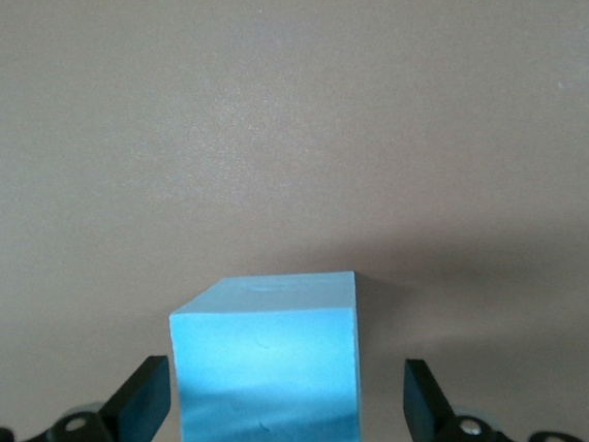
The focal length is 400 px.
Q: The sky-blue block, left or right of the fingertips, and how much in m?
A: Left by 0.005 m.
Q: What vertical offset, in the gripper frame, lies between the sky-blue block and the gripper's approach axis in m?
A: Up by 0.027 m.
